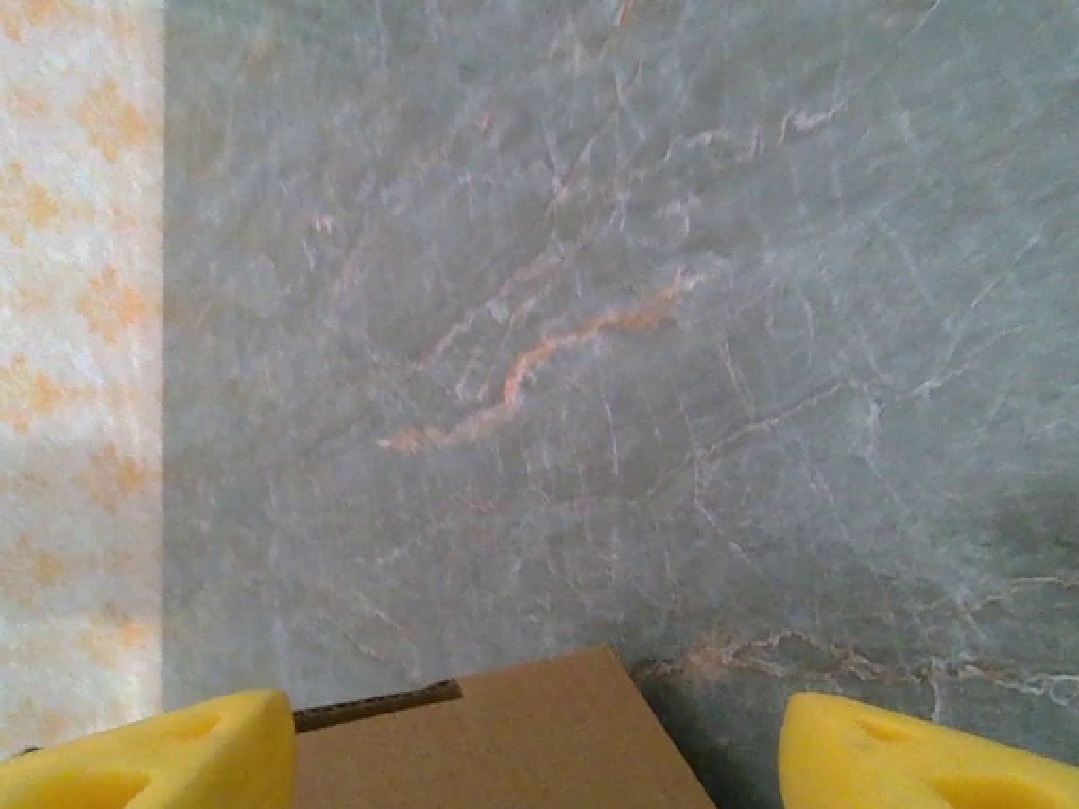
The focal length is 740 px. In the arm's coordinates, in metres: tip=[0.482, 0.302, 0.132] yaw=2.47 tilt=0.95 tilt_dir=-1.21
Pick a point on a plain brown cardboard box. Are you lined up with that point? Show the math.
Plain brown cardboard box: at (522, 785)
Where the gripper would land if lowered vertically: (910, 602)
Error right in the image ~ -0.054 m
Error up in the image ~ -0.040 m
Image right, in the arm's axes = (cos(yaw), sin(yaw)) = (cos(2.47), sin(2.47)) = (-0.783, 0.622)
Image up, in the arm's axes = (-sin(yaw), cos(yaw)) = (-0.622, -0.783)
Move = error right * image right + error up * image up = -0.054 * (-0.783, 0.622) + (-0.040) * (-0.622, -0.783) = (0.067, -0.002) m
Goal = tip + move = (0.482, 0.302) + (0.067, -0.002) = (0.549, 0.300) m
Distance to move = sqrt(0.067**2 + (-0.002)**2) = 0.067 m
Lined up (within 0.02 m)? 0.067 >= 0.02, so no
